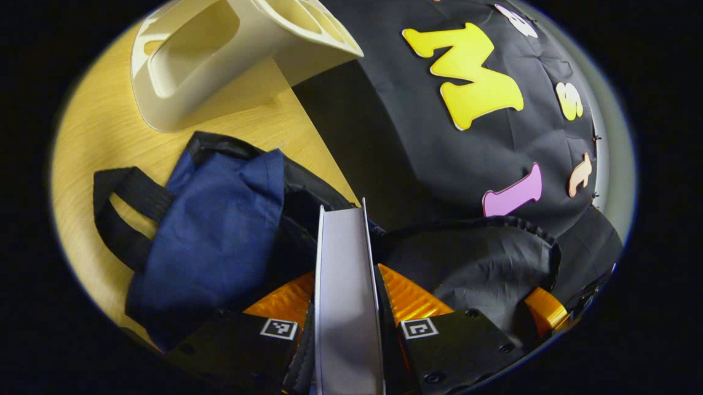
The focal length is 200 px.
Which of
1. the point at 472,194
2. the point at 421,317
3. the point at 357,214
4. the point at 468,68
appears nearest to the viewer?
the point at 421,317

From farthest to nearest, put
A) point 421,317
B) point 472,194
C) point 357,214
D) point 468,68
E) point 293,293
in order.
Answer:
point 472,194
point 468,68
point 357,214
point 293,293
point 421,317

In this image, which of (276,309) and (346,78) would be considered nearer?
(276,309)

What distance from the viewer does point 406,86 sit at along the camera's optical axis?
377 mm

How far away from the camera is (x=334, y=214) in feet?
0.501

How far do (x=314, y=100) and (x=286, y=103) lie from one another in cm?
7.7

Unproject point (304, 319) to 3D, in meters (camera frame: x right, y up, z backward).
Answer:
(-0.023, -0.070, -0.078)

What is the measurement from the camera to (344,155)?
0.498 metres

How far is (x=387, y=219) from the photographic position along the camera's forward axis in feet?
1.981

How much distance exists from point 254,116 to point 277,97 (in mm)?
110

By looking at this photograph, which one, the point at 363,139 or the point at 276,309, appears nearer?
the point at 276,309

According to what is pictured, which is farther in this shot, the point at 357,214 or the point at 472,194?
the point at 472,194

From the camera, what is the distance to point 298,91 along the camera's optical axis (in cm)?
39.9

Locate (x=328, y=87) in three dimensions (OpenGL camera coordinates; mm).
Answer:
(-55, 291, -384)

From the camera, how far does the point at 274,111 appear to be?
31.7 centimetres

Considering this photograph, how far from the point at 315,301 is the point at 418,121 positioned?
0.472 metres

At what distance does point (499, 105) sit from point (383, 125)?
0.360m

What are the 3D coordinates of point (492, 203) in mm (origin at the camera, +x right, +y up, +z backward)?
(426, -25, -477)

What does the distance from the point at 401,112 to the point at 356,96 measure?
0.116 m

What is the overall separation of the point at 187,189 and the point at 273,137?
216 mm

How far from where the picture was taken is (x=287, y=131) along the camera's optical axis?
340 millimetres

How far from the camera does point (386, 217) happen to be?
0.600m

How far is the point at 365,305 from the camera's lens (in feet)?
0.313
